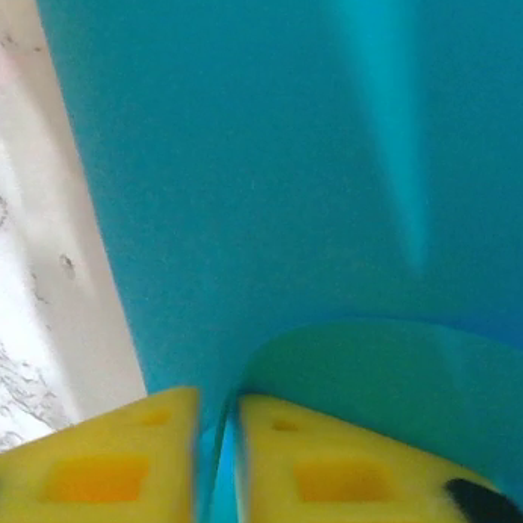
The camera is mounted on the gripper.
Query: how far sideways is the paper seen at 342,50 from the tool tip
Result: Right 1.3 centimeters.
